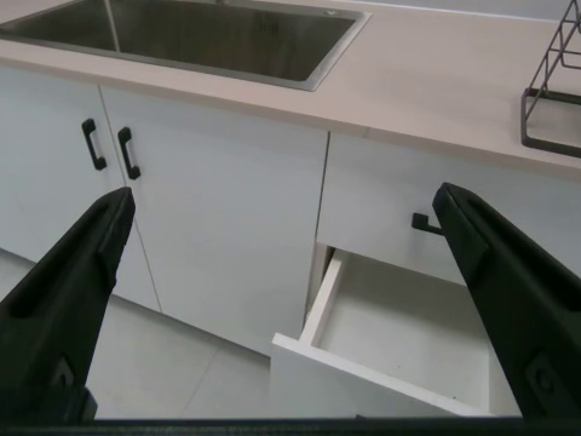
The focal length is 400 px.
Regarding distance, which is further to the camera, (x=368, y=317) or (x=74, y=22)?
(x=74, y=22)

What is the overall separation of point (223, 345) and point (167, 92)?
0.693 meters

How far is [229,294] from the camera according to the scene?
0.819 metres

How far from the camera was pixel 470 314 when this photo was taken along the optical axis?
0.757m

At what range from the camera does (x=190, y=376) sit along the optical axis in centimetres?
95.4

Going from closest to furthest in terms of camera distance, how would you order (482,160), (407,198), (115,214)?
(115,214)
(482,160)
(407,198)

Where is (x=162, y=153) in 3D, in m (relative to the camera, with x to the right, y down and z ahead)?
(-0.211, -0.107, 0.634)

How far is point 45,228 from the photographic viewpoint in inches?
35.79

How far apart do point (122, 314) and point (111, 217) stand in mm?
1062

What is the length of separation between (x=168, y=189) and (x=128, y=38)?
530 millimetres

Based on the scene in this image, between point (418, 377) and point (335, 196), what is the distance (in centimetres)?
34.1

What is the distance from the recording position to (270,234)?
66.8 cm

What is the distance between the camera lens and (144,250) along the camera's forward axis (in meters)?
0.821

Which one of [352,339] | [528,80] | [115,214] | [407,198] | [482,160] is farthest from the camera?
[352,339]

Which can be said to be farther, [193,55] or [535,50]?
[193,55]

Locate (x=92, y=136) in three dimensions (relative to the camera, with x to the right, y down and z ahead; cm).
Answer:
(-34.2, -14.1, 65.4)

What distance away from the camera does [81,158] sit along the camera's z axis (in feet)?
2.320

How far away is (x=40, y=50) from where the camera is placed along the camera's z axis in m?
0.633

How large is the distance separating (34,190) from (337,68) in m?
0.693

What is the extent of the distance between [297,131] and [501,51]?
0.425 meters

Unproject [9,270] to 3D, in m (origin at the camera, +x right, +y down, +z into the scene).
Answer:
(-0.848, 0.159, 1.110)

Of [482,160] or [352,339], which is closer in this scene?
[482,160]

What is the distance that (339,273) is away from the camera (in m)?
0.677
